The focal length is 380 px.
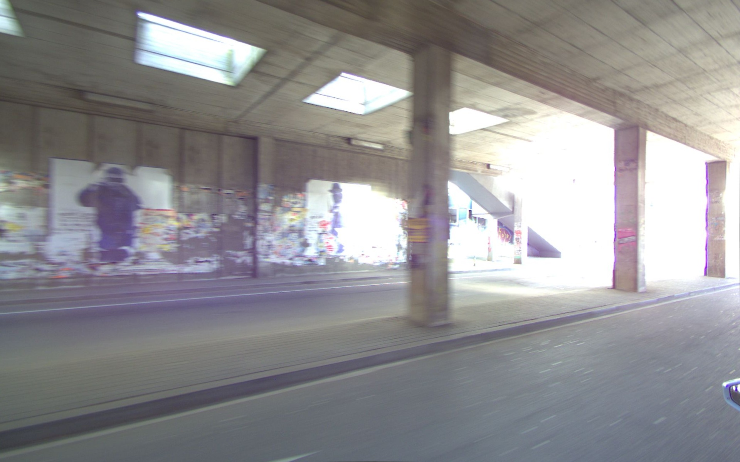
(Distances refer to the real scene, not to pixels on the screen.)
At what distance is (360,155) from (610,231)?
877 cm

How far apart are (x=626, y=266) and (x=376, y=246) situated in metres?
8.49

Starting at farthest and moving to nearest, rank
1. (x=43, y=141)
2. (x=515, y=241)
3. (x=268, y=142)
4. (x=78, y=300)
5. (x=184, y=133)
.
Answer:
(x=515, y=241)
(x=268, y=142)
(x=184, y=133)
(x=43, y=141)
(x=78, y=300)

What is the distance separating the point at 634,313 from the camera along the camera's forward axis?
718 centimetres

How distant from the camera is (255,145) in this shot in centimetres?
1250

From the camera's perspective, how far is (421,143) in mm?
5652

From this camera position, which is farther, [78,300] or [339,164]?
[339,164]

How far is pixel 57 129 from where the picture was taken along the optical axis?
9.69 meters

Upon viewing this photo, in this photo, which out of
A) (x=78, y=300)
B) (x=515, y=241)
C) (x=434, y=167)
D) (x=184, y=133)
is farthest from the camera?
(x=515, y=241)

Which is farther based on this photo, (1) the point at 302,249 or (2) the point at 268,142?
(1) the point at 302,249

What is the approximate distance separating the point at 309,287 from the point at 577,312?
659 centimetres

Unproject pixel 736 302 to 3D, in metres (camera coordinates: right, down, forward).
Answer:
(8.12, 1.48, 8.47)

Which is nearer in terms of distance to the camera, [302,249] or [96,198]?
[96,198]

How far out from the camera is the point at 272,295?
29.3 feet

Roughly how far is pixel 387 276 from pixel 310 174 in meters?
4.47

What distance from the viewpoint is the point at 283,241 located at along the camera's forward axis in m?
13.1

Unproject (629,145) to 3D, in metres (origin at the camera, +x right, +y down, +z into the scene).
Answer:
(6.55, -2.16, 9.67)

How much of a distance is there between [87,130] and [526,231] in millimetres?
23404

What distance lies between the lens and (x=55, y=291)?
8862mm

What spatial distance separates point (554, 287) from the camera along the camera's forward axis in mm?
10362

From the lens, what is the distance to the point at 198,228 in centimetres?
1163

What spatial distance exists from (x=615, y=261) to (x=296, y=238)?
382 inches

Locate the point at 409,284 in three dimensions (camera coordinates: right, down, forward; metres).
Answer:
(0.56, 0.75, 5.85)
